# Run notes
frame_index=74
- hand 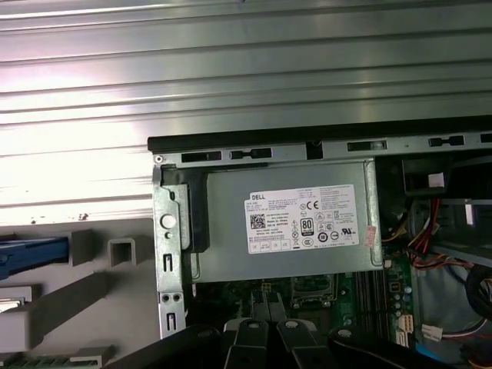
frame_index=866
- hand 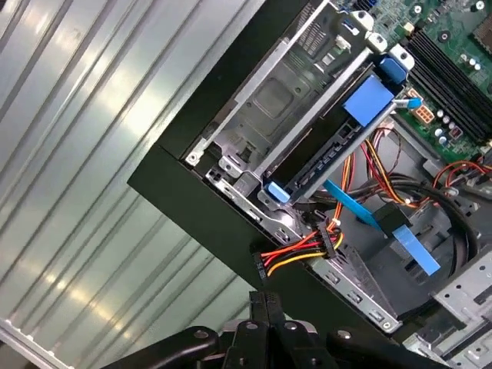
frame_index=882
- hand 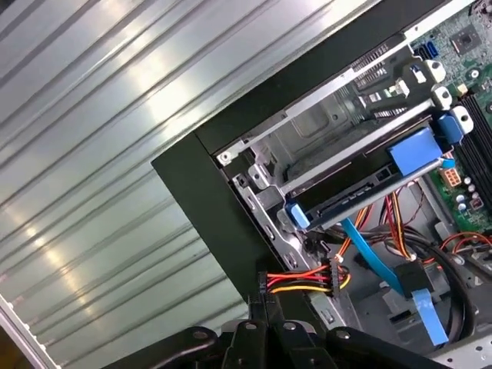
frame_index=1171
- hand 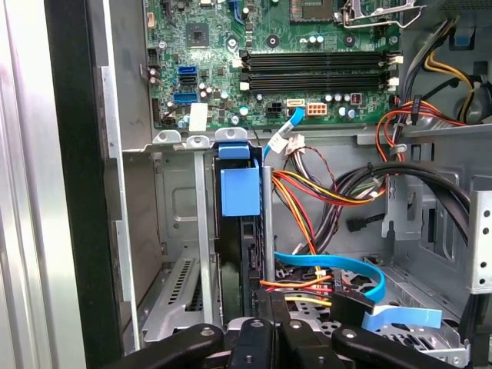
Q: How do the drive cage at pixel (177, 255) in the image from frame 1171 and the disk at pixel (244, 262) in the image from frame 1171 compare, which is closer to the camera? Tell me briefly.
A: The disk.
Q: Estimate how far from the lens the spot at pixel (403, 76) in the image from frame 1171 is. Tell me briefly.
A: 30.2 centimeters from the camera.
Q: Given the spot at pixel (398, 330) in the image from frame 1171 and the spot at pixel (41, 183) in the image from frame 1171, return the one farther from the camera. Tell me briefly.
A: The more distant is the spot at pixel (41, 183) in the image from frame 1171.
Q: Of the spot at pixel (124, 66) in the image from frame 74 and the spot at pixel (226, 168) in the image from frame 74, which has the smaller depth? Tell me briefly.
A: The spot at pixel (226, 168) in the image from frame 74.
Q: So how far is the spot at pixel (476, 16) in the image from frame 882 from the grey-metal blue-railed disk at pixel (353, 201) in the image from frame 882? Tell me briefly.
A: Straight line: 24.0 centimeters.
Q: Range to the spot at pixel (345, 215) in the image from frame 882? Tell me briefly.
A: I'd estimate 21.0 centimeters.
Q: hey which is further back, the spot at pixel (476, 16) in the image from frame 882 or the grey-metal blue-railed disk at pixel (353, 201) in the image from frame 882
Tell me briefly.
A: Farther: the spot at pixel (476, 16) in the image from frame 882
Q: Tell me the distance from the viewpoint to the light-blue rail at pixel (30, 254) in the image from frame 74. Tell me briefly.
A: Its depth is about 27.4 centimeters.
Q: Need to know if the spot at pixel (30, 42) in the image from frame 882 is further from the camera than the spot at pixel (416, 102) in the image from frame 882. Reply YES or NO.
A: YES
